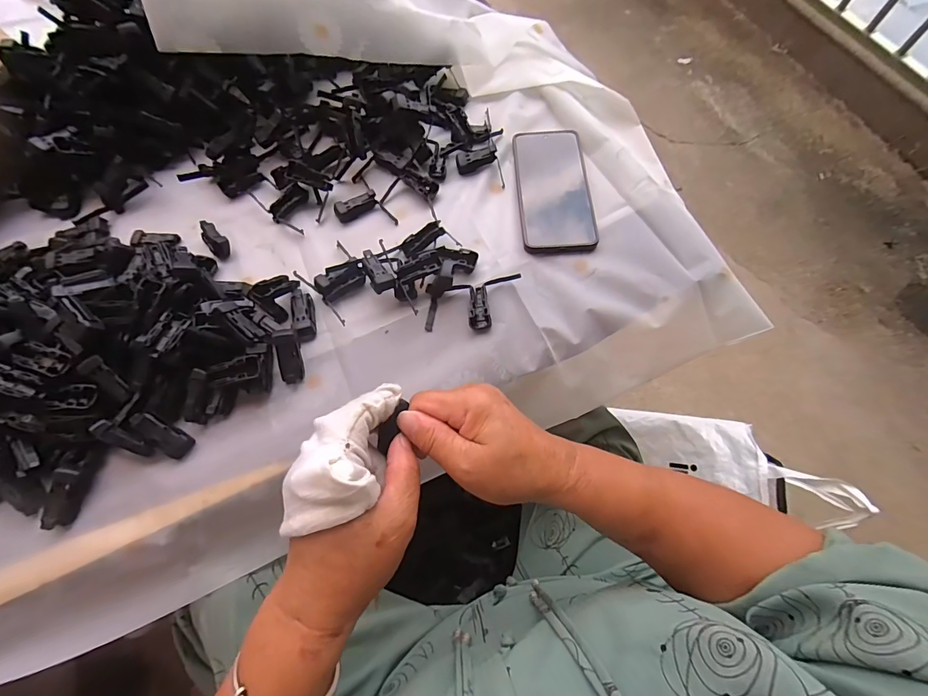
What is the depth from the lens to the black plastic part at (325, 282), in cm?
41.6
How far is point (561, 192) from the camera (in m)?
0.458
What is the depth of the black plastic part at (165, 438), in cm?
35.3
